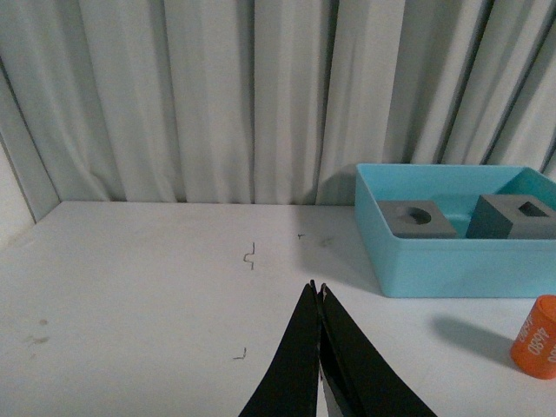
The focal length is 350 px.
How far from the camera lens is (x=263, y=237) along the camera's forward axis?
1.940 feet

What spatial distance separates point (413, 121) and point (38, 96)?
0.627 metres

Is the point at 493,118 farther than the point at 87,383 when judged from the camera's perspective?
Yes

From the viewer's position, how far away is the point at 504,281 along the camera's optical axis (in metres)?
0.451

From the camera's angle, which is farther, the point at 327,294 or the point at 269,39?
the point at 269,39

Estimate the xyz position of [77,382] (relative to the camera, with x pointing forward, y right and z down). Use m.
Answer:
(0.362, -0.211, 0.178)

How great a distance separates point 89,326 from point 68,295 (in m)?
0.075

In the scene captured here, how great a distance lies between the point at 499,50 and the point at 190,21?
46.5 centimetres

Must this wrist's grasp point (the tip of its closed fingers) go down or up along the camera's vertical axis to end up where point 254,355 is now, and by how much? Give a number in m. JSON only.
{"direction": "down", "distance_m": 0.140}

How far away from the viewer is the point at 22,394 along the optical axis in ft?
1.148

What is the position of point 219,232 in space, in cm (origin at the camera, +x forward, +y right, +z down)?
(60.2, -10.1, 3.2)

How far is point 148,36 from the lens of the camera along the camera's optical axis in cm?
52.0

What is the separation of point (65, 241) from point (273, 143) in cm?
38.4

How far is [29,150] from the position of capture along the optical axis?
0.598 metres

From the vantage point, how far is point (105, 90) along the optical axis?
549 mm

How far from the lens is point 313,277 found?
0.508 meters

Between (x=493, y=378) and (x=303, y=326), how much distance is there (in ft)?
1.311

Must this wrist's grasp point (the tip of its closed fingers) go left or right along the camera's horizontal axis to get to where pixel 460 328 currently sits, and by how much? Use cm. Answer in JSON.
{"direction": "right", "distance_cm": 22.0}

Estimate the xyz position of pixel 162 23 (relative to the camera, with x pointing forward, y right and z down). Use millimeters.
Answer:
(517, -173, -286)

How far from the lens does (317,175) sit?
653 millimetres

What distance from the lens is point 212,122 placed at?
0.584 m

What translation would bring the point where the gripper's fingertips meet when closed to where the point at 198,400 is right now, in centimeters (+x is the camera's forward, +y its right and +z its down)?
(24.6, -8.9, 16.7)

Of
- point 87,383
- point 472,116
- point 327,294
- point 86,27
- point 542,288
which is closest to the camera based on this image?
point 327,294

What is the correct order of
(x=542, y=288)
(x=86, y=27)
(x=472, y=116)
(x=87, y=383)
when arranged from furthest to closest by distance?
(x=472, y=116) → (x=86, y=27) → (x=542, y=288) → (x=87, y=383)

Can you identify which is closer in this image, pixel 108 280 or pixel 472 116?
pixel 108 280

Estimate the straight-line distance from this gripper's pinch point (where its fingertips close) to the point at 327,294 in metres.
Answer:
0.011

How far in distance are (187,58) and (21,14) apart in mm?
238
